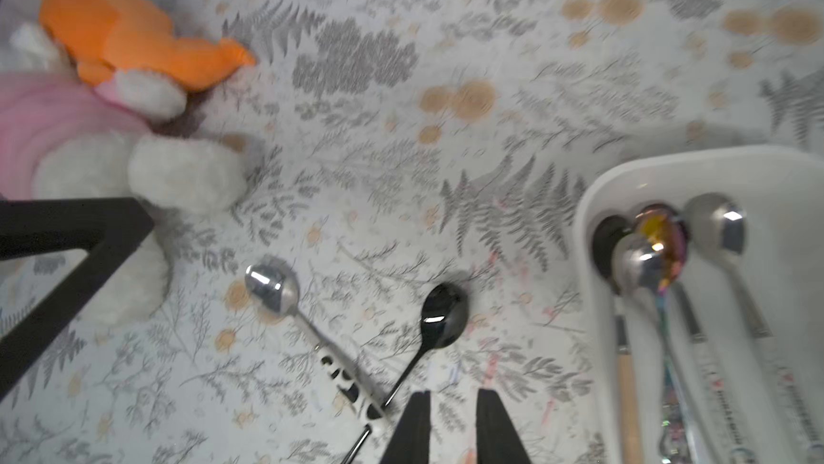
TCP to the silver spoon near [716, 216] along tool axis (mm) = 148
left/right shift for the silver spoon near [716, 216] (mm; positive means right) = 188
